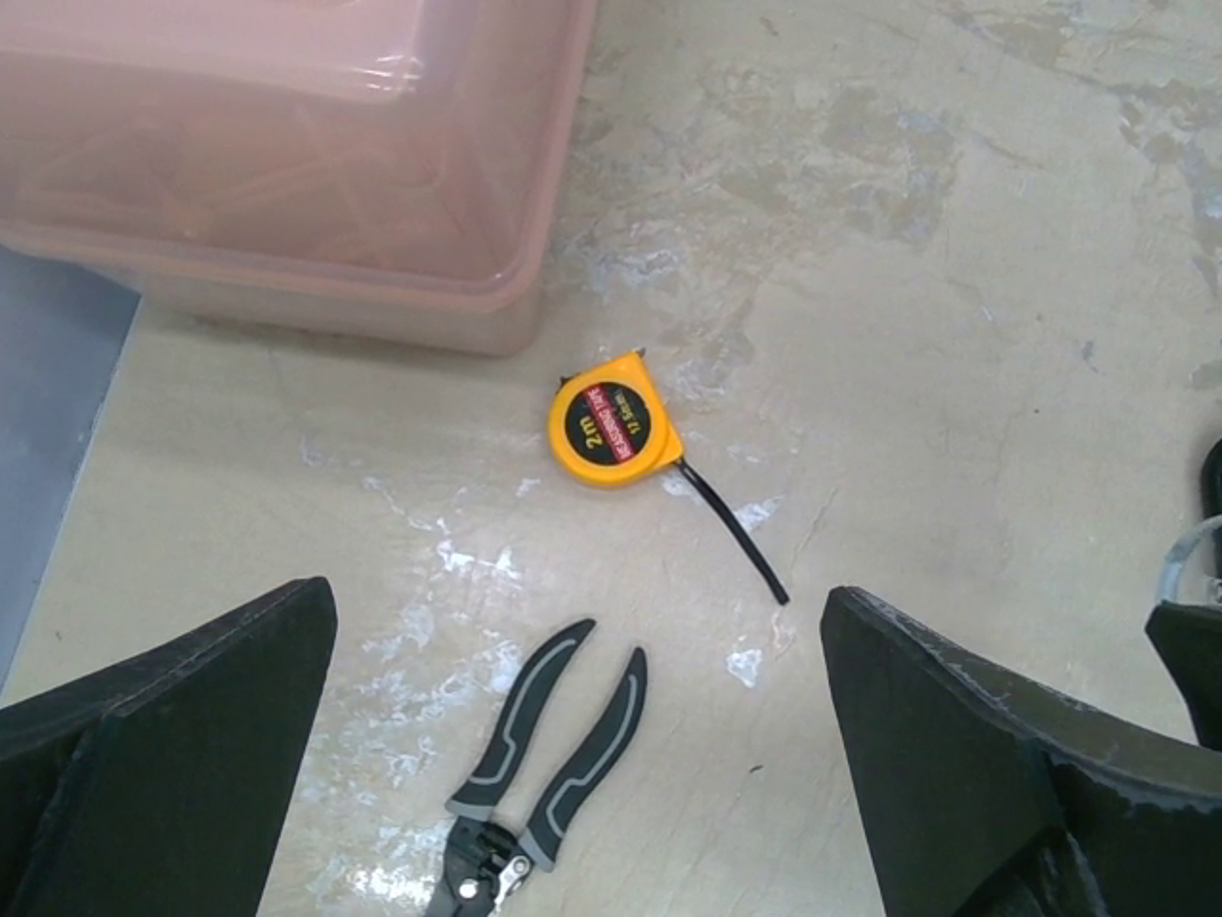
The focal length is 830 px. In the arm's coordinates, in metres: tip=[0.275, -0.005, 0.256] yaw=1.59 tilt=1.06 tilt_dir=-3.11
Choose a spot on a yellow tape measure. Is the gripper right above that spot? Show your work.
Yellow tape measure: at (610, 430)
Where the gripper would land: (605, 627)
Offset right in the image ≈ 0.002 m
Offset up in the image ≈ 0.090 m
Image right, in the arm's axes = (cos(yaw), sin(yaw)) = (cos(1.59), sin(1.59)) = (-0.019, 1.000)
Image up, in the arm's axes = (-sin(yaw), cos(yaw)) = (-1.000, -0.019)
Move = offset right × image right + offset up × image up = 0.002 × (-0.019, 1.000) + 0.090 × (-1.000, -0.019) = (-0.090, 0.000) m
New position = tip + move = (0.275, -0.005) + (-0.090, 0.000) = (0.185, -0.005) m
Length of the move = √((-0.090)² + 0.000²) = 0.090 m
Lined up (within 0.02 m)? 0.090 ≥ 0.02, so no
